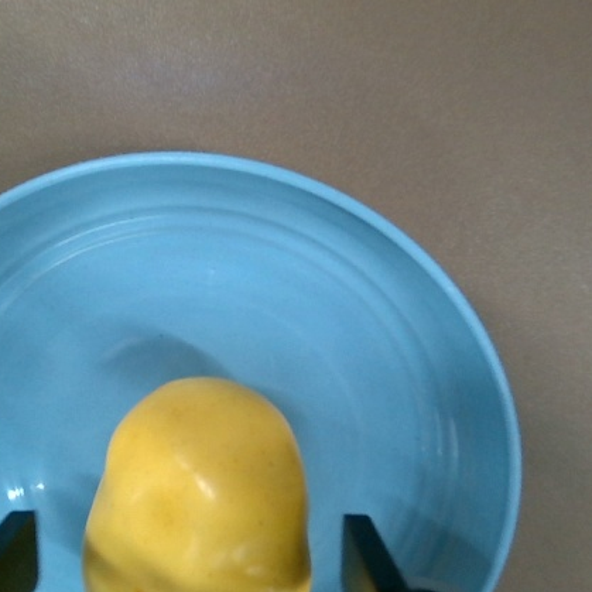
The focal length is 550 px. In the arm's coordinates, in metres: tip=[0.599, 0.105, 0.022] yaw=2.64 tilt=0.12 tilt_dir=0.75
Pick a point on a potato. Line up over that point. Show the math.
Potato: pixel (199, 540)
Where the gripper would land: (195, 528)
Error right in the image: about 0.005 m
Error up in the image: about 0.016 m (measured in the arm's xy plane; from this camera angle, the point appears below the landing spot)
Image right, in the arm's axes = (cos(yaw), sin(yaw)) = (cos(2.64), sin(2.64)) = (-0.877, 0.481)
Image up, in the arm's axes = (-sin(yaw), cos(yaw)) = (-0.481, -0.877)
Move = error right * image right + error up * image up = 0.005 * (-0.877, 0.481) + 0.016 * (-0.481, -0.877) = (-0.012, -0.012) m
New position = tip + move = (0.599, 0.105) + (-0.012, -0.012) = (0.587, 0.093) m
Distance to move = sqrt((-0.012)^2 + (-0.012)^2) = 0.017 m
Lined up before the move (within 0.02 m)? 0.017 < 0.02, so yes
